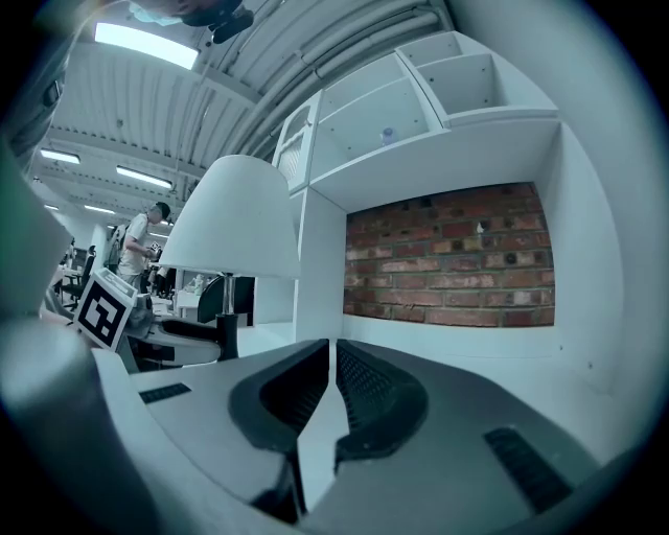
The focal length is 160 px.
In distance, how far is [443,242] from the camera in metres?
0.473

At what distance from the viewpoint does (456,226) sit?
1.475 feet

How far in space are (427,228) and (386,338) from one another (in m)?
0.406

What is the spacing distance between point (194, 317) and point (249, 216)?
1.104 meters

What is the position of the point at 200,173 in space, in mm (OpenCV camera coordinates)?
(-2463, -1642, 2092)

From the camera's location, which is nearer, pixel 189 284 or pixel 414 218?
pixel 414 218

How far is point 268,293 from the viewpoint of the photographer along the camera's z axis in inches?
24.61

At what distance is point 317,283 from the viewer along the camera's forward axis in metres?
0.490

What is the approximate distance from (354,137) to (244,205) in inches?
25.95

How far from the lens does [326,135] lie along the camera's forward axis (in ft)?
1.804

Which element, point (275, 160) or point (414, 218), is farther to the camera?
point (275, 160)

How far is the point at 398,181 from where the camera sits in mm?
421

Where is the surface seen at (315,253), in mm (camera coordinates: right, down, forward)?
(-66, -35, 490)

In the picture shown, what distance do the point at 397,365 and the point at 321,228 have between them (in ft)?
1.602

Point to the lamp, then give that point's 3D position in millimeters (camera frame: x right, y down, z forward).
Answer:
(235, 221), at (-111, -48, 154)

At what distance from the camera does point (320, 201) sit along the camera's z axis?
0.517 meters

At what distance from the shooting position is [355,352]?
0.086 metres

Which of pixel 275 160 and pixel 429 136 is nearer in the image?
pixel 429 136
